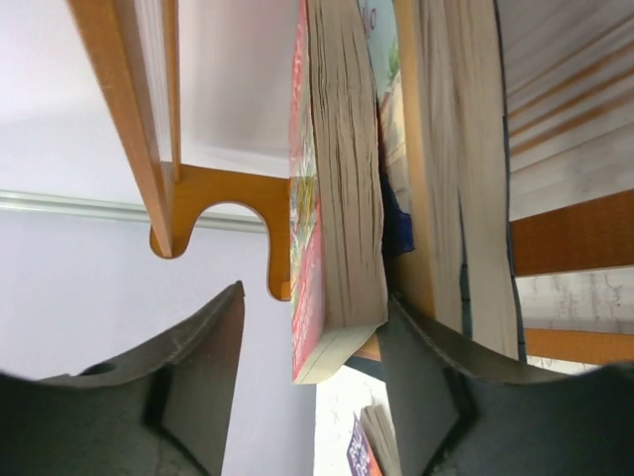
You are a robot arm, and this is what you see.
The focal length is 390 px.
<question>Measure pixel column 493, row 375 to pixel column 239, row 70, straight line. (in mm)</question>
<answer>301 mm</answer>
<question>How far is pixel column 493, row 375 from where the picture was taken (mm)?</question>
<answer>66 mm</answer>
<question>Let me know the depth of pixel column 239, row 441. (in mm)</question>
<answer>770 mm</answer>
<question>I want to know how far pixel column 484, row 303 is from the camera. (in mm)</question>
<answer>129 mm</answer>
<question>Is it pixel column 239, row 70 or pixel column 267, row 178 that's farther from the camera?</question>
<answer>pixel column 267, row 178</answer>
